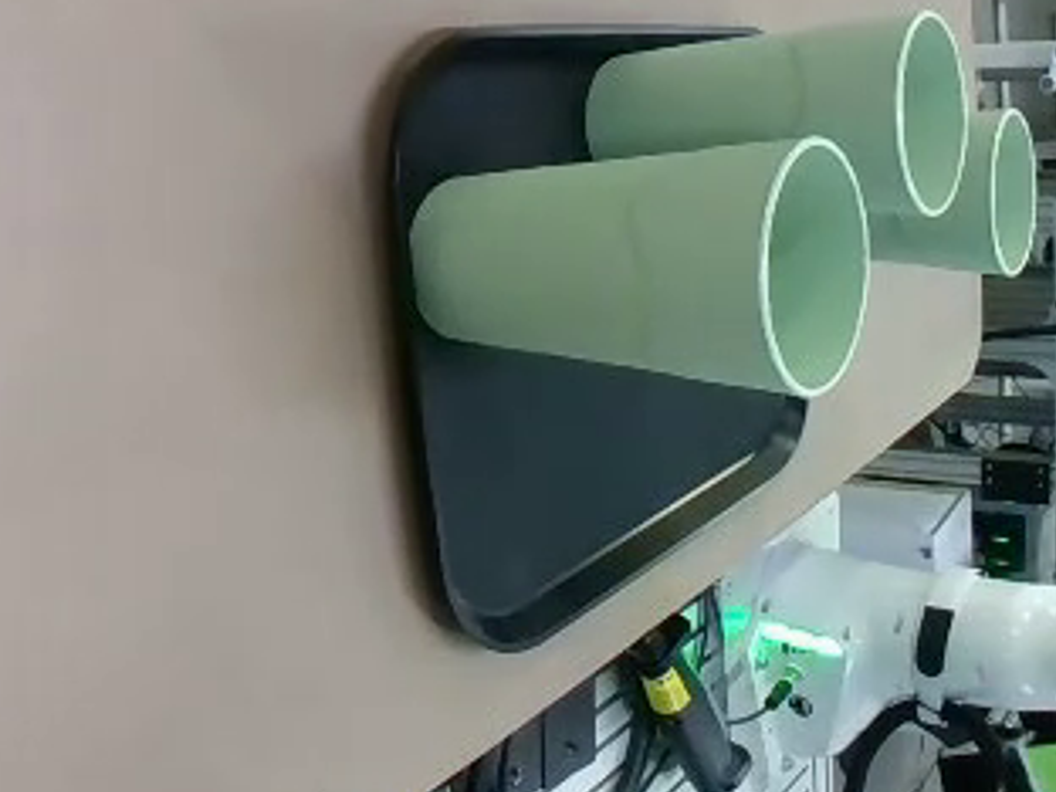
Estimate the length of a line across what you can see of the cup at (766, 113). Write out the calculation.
Real size ≈ 17.1 cm
Edges: (587, 113), (966, 113)
Apparent size = 966 - 587 = 379 px
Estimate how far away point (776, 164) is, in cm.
38.4
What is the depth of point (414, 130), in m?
0.46
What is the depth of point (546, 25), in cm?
52.7
